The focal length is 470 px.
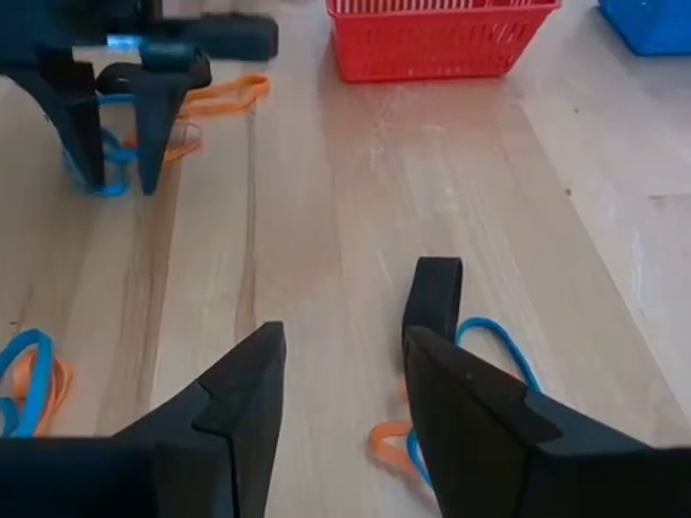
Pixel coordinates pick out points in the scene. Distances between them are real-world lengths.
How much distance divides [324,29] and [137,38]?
0.700 feet

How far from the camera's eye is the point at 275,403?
89 millimetres

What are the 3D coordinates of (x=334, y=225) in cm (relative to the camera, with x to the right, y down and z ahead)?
(-0.7, -1.9, 26.9)

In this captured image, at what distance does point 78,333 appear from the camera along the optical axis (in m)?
0.218

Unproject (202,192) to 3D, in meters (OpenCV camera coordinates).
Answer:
(-0.087, -0.041, 0.278)

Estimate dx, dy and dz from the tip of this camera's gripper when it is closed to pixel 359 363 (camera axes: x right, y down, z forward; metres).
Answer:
(0.005, 0.030, 0.110)

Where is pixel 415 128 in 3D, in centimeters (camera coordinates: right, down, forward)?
(4.7, -8.8, 32.3)

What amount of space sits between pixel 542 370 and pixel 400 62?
228 millimetres

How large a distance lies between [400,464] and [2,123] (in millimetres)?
338

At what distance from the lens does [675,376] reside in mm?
227

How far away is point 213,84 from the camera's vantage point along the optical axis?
0.342 metres

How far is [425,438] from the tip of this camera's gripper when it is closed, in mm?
27

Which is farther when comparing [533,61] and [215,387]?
[533,61]

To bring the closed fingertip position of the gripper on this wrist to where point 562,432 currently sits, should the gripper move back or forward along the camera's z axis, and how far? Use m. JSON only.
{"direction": "back", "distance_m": 0.046}

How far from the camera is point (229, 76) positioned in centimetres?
34.9

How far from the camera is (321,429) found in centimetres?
20.1

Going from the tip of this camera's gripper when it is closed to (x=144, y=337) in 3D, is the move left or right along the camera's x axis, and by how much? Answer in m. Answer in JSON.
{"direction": "left", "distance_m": 0.099}

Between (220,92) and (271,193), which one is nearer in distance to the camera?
(271,193)

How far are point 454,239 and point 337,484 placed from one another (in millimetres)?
143

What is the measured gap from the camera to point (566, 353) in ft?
0.755

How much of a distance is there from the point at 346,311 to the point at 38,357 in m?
0.142

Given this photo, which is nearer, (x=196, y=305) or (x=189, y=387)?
(x=189, y=387)

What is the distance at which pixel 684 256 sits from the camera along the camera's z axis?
0.269 meters

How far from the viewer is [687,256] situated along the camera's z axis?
26.9 cm

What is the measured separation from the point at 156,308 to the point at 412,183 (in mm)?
166

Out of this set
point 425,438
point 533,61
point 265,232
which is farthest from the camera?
point 533,61

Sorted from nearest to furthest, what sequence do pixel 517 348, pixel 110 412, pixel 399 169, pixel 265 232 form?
1. pixel 110 412
2. pixel 517 348
3. pixel 265 232
4. pixel 399 169
